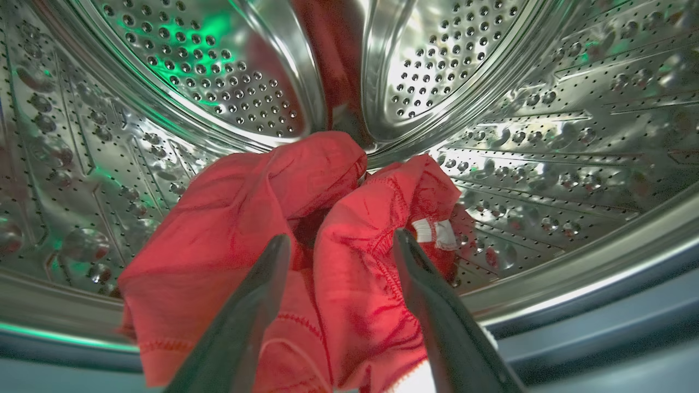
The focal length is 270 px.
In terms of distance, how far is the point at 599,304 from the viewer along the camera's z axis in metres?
0.119

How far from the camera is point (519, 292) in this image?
145 millimetres

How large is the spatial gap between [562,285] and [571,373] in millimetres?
40

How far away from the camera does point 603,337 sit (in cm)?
11.2

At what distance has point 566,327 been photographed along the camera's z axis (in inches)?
4.83

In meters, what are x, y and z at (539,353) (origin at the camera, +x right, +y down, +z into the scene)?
(0.092, 0.077, 0.123)

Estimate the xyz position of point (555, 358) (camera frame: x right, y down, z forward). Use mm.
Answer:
(97, 78, 119)

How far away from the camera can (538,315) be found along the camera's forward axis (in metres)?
0.133

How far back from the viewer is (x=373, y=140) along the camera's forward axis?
1.012 feet

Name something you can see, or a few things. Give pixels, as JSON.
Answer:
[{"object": "red clothes", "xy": [240, 234]}]

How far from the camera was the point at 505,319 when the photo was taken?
5.48 inches

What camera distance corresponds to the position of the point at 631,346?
10.4cm
